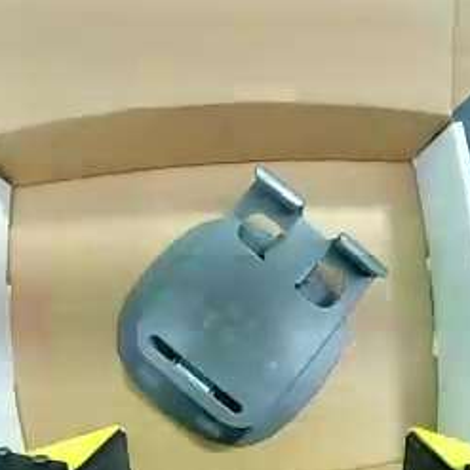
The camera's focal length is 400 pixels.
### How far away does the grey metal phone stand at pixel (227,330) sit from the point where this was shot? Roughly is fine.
Around 14 cm.

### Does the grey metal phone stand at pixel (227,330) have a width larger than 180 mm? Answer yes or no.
No.

